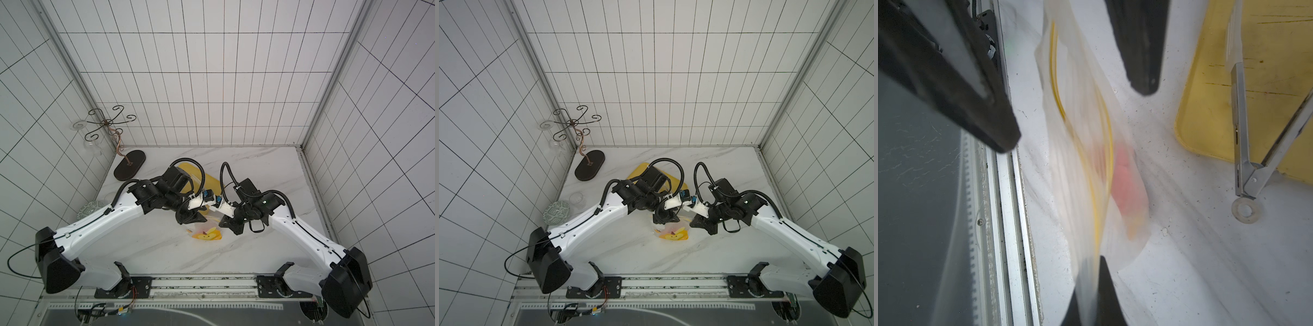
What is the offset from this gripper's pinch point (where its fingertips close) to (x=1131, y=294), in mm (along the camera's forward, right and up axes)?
(125, 43, -98)

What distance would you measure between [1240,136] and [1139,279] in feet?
0.626

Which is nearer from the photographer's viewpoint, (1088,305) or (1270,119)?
(1088,305)

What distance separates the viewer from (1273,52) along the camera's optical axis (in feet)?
0.796

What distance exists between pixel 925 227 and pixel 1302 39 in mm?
613

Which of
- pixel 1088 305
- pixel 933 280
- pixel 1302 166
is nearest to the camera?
pixel 1088 305

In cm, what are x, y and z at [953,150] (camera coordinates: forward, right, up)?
(33.0, -25.9, 2.1)

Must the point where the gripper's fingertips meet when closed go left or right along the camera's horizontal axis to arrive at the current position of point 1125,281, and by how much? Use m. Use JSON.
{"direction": "right", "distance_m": 0.038}

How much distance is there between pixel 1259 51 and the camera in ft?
0.810

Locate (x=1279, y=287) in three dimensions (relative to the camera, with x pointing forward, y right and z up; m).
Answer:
(0.194, 0.193, -0.121)

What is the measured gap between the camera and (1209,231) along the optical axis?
0.218 metres

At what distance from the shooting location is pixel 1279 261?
19.8 cm

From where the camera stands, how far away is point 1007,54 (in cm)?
35.2

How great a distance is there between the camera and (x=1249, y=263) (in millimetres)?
203

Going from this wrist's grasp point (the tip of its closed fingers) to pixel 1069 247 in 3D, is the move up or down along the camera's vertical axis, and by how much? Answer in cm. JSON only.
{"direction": "down", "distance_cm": 5.7}

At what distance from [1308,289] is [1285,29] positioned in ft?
0.962

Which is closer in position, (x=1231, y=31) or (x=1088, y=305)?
(x=1088, y=305)

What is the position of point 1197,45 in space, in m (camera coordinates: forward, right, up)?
(0.265, 0.147, 0.159)

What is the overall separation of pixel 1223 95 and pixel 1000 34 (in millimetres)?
415

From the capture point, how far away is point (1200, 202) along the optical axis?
226mm

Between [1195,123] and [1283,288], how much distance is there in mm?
189

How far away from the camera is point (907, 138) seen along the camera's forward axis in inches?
14.22

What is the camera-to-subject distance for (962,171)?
31.6 centimetres

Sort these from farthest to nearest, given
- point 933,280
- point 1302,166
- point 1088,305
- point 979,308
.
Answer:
point 933,280, point 979,308, point 1302,166, point 1088,305

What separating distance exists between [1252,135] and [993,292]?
0.395 m

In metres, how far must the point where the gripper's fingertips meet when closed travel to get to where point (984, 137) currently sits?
0.077

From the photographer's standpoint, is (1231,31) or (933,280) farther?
(933,280)
